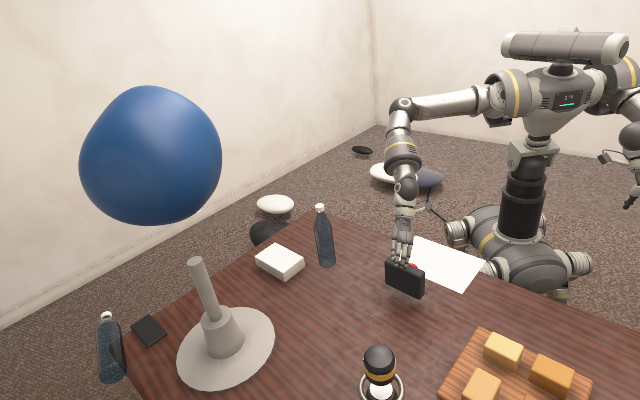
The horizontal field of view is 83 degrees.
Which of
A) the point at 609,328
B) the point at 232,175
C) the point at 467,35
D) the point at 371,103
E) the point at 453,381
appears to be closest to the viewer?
the point at 453,381

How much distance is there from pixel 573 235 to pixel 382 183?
1.525 m

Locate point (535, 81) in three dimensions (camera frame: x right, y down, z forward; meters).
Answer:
(0.713, -0.392, 1.189)

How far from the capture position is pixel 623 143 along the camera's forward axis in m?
0.906

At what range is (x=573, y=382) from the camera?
2.842 ft

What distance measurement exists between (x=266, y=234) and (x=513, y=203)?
4.879ft

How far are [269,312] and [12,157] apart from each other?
2013 mm

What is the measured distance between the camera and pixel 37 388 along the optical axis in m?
1.904

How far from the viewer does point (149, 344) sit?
113.8cm

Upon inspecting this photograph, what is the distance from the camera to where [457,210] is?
284.5cm

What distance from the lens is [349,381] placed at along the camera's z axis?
95.8cm

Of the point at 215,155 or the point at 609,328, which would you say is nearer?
the point at 215,155

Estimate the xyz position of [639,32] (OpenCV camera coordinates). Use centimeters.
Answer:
(242.8, -127.3, 273.2)

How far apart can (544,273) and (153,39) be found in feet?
9.028

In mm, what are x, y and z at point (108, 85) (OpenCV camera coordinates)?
(-1419, -768, 2412)

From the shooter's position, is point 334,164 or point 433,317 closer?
point 433,317

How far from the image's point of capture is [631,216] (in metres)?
2.519

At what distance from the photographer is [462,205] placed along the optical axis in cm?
289.7

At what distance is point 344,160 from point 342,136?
535mm

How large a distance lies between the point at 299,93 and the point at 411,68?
139.2 cm

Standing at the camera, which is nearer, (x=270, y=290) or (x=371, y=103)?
(x=270, y=290)

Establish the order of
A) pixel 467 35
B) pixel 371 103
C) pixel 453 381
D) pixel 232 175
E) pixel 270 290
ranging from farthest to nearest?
pixel 371 103 → pixel 467 35 → pixel 232 175 → pixel 270 290 → pixel 453 381

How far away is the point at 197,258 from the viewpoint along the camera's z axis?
3.093 ft
